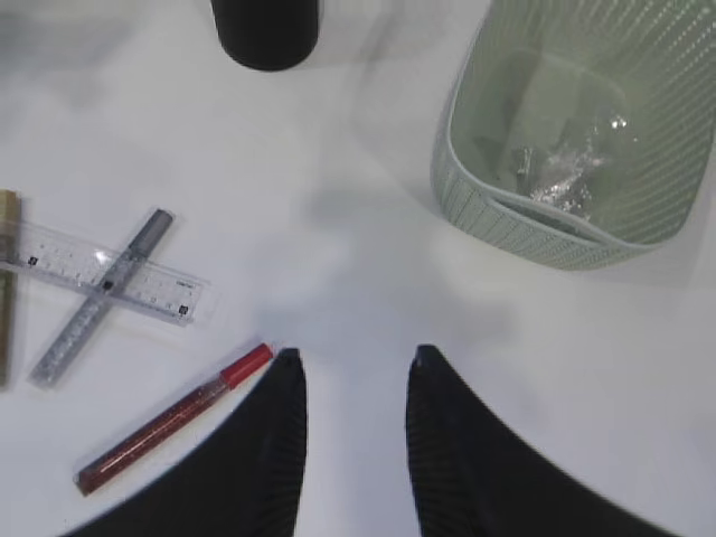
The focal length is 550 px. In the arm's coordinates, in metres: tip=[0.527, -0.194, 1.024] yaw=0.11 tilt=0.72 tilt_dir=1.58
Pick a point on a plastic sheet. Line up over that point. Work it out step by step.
Plastic sheet: at (565, 168)
Where the gripper would land: (317, 393)
Error right in the picture ≈ 0.166 m
Error up in the picture ≈ 0.144 m
Picture right, in the arm's axes = (cos(yaw), sin(yaw)) = (cos(0.11), sin(0.11)) = (0.994, 0.110)
Picture up, in the arm's axes = (-sin(yaw), cos(yaw)) = (-0.110, 0.994)
Move = error right × picture right + error up × picture up = 0.166 × (0.994, 0.110) + 0.144 × (-0.110, 0.994) = (0.149, 0.161) m
New position = tip + move = (0.527, -0.194) + (0.149, 0.161) = (0.676, -0.033) m
Length of the move = √(0.149² + 0.161²) = 0.219 m
Lined up before moving (within 0.02 m)? 0.219 ≥ 0.02, so no
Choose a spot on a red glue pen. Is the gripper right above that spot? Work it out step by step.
Red glue pen: at (169, 420)
Where the gripper would land: (317, 393)
Error right in the picture ≈ -0.087 m
Error up in the picture ≈ -0.015 m
Picture right, in the arm's axes = (cos(yaw), sin(yaw)) = (cos(0.11), sin(0.11)) = (0.994, 0.110)
Picture up, in the arm's axes = (-sin(yaw), cos(yaw)) = (-0.110, 0.994)
Move = error right × picture right + error up × picture up = -0.087 × (0.994, 0.110) + (-0.015) × (-0.110, 0.994) = (-0.085, -0.024) m
New position = tip + move = (0.527, -0.194) + (-0.085, -0.024) = (0.442, -0.218) m
Length of the move = √((-0.085)² + (-0.024)²) = 0.088 m
Lined up (within 0.02 m)? 0.088 ≥ 0.02, so no
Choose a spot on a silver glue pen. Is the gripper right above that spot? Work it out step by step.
Silver glue pen: at (95, 303)
Where the gripper would land: (317, 393)
Error right in the picture ≈ -0.142 m
Error up in the picture ≈ 0.058 m
Picture right, in the arm's axes = (cos(yaw), sin(yaw)) = (cos(0.11), sin(0.11)) = (0.994, 0.110)
Picture up, in the arm's axes = (-sin(yaw), cos(yaw)) = (-0.110, 0.994)
Move = error right × picture right + error up × picture up = -0.142 × (0.994, 0.110) + 0.058 × (-0.110, 0.994) = (-0.148, 0.042) m
New position = tip + move = (0.527, -0.194) + (-0.148, 0.042) = (0.379, -0.152) m
Length of the move = √((-0.148)² + 0.042²) = 0.154 m
Lined up (within 0.02 m)? 0.154 ≥ 0.02, so no
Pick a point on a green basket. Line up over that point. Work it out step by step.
Green basket: at (492, 214)
Where the gripper would land: (317, 393)
Error right in the picture ≈ 0.103 m
Error up in the picture ≈ 0.101 m
Picture right, in the arm's axes = (cos(yaw), sin(yaw)) = (cos(0.11), sin(0.11)) = (0.994, 0.110)
Picture up, in the arm's axes = (-sin(yaw), cos(yaw)) = (-0.110, 0.994)
Move = error right × picture right + error up × picture up = 0.103 × (0.994, 0.110) + 0.101 × (-0.110, 0.994) = (0.091, 0.112) m
New position = tip + move = (0.527, -0.194) + (0.091, 0.112) = (0.618, -0.082) m
Length of the move = √(0.091² + 0.112²) = 0.144 m
Lined up before moving (within 0.02 m)? 0.144 ≥ 0.02, so no
